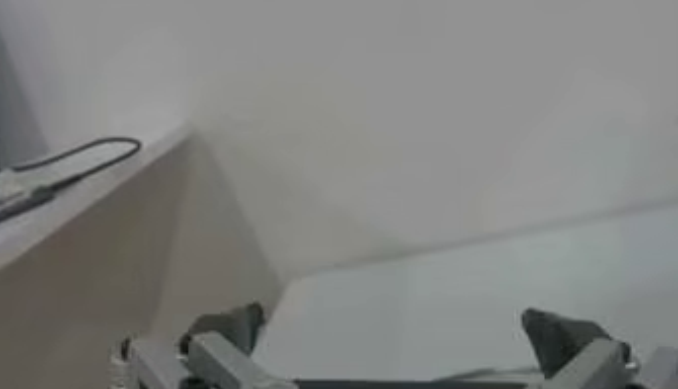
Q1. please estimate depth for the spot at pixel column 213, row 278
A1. 831 millimeters

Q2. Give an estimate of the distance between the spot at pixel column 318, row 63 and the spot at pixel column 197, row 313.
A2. 354 millimeters

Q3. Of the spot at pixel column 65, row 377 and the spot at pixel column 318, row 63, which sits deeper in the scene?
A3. the spot at pixel column 65, row 377

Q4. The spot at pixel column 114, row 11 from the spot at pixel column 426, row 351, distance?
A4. 509 millimeters

